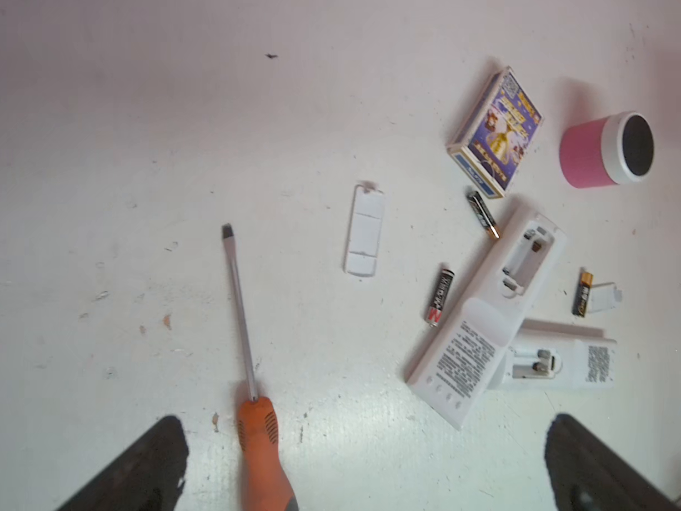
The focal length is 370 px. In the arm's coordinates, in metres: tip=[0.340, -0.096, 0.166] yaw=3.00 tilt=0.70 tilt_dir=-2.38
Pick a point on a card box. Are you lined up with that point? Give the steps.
Card box: at (499, 131)
Going straight down, the gripper lands at: (244, 331)
Gap right in the image ≈ 0.197 m
Gap up in the image ≈ 0.140 m
Image right, in the arm's axes = (cos(yaw), sin(yaw)) = (cos(3.00), sin(3.00)) = (-0.990, 0.141)
Image up, in the arm's axes = (-sin(yaw), cos(yaw)) = (-0.141, -0.990)
Move = gap right × image right + gap up × image up = 0.197 × (-0.990, 0.141) + 0.140 × (-0.141, -0.990) = (-0.215, -0.111) m
Goal = tip + move = (0.340, -0.096) + (-0.215, -0.111) = (0.125, -0.207) m
Distance to move = √((-0.215)² + (-0.111)²) = 0.242 m
Lined up (within 0.02 m)? 0.242 ≥ 0.02, so no
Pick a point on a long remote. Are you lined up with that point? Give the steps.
Long remote: at (486, 321)
Going straight down, the gripper lands at: (244, 331)
Gap right in the image ≈ 0.178 m
Gap up in the image ≈ -0.004 m
Image right, in the arm's axes = (cos(yaw), sin(yaw)) = (cos(3.00), sin(3.00)) = (-0.990, 0.141)
Image up, in the arm's axes = (-sin(yaw), cos(yaw)) = (-0.141, -0.990)
Move = gap right × image right + gap up × image up = 0.178 × (-0.990, 0.141) + (-0.004) × (-0.141, -0.990) = (-0.176, 0.029) m
Goal = tip + move = (0.340, -0.096) + (-0.176, 0.029) = (0.164, -0.067) m
Distance to move = √((-0.176)² + 0.029²) = 0.178 m
Lined up (within 0.02 m)? 0.178 ≥ 0.02, so no
